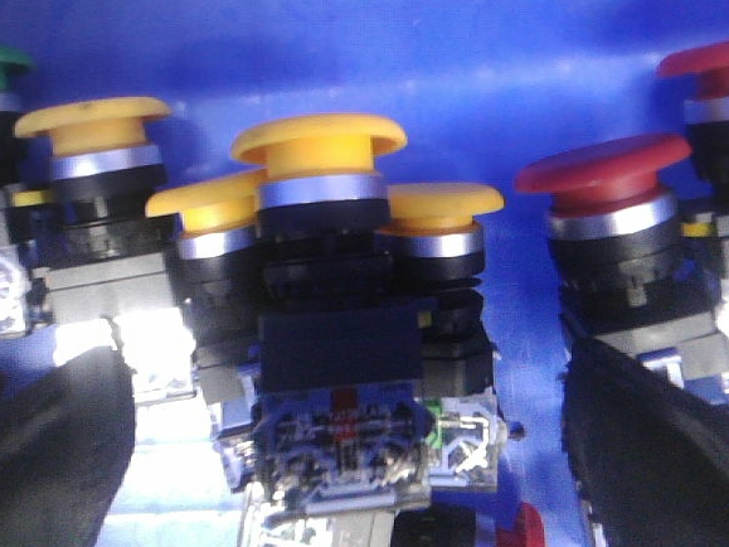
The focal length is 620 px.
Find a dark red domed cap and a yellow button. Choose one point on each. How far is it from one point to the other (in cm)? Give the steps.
Dark red domed cap: at (610, 175), depth ~ 13.1 cm
Yellow button: at (312, 144), depth ~ 12.4 cm
Offset across the image ~ 6.3 cm
Depth offset = 13.1 - 12.4 = 0.7 cm
Total distance = sqrt(offset across the image**2 + depth offset**2) = sqrt(6.3**2 + 0.7**2) = 6.3 cm
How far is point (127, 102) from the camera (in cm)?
15.0
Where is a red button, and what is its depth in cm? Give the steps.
Position in the image: (520, 546)
Opposite edges: (497, 537), (544, 537)
Span in the image = 544 - 497 = 47 px
True span ~ 1.1 cm
Distance from the camera = focal length * true span / span in the image = 620 * 1.1 / 47 = 14.5 cm
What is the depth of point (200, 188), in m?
0.143
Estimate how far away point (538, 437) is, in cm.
17.4
